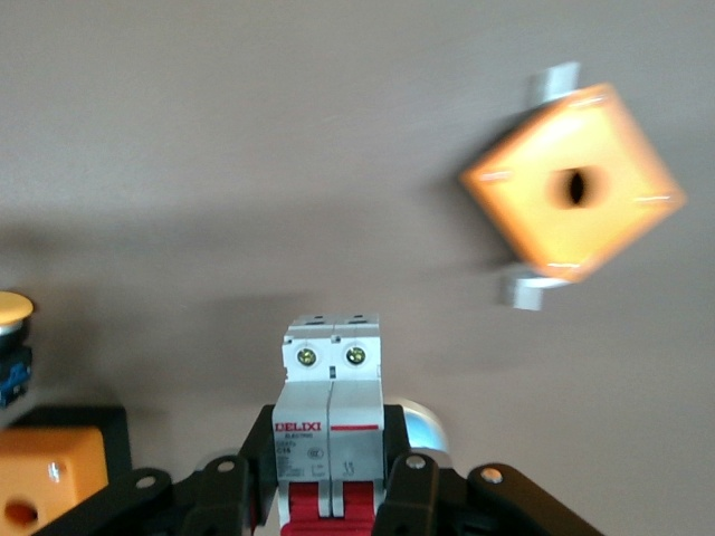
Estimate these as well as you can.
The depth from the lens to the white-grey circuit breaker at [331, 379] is 160 mm.
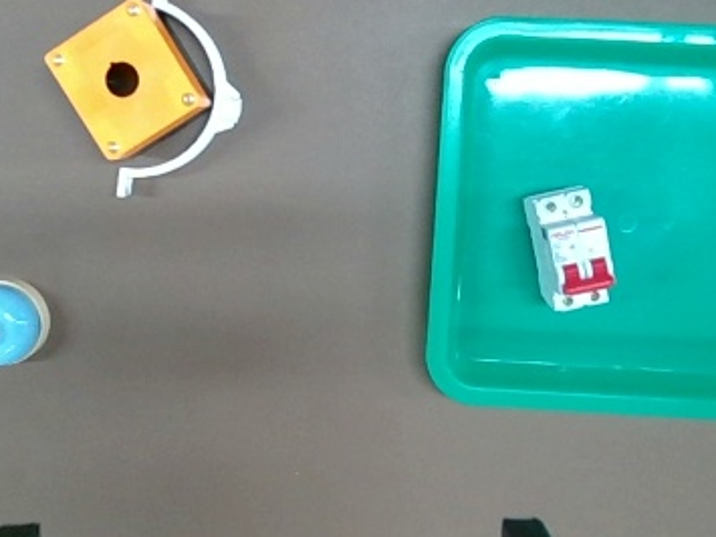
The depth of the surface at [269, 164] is 550 mm.
